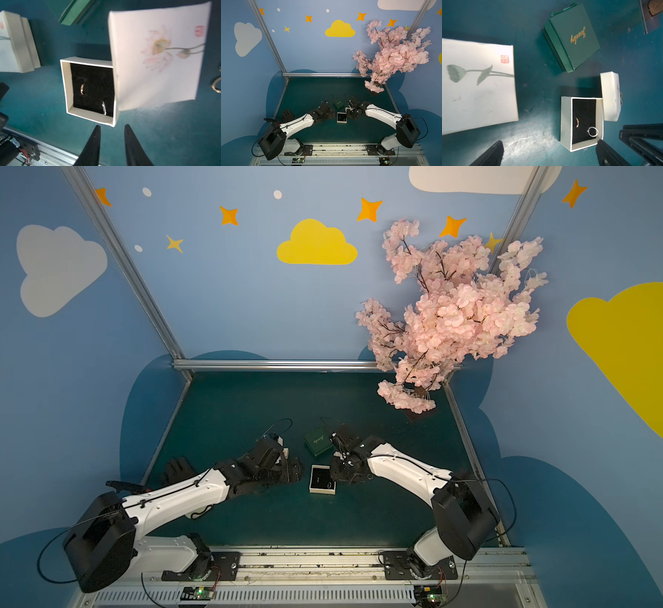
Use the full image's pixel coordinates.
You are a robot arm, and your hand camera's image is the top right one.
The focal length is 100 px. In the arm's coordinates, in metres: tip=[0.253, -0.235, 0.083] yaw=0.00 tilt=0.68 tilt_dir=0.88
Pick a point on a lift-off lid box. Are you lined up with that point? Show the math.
Lift-off lid box: pixel (565, 122)
Where the gripper would land if it went straight down: (530, 119)
Error right in the picture ≈ 0.059 m
Error up in the picture ≈ -0.008 m
Picture right, in the arm's axes = (cos(yaw), sin(yaw)) = (cos(0.00), sin(0.00)) = (1.000, 0.000)
Picture up, in the arm's axes = (-sin(yaw), cos(yaw)) = (0.000, 1.000)
Move = error right × picture right + error up × picture up = 0.059 × (1.000, 0.000) + (-0.008) × (0.000, 1.000) = (0.059, -0.008) m
New position = tip + move = (0.253, -0.235) + (0.059, -0.008) = (0.312, -0.243) m
Distance to move = √(0.059² + (-0.008)²) = 0.060 m
Lined up (within 0.02 m)? 0.060 ≥ 0.02, so no
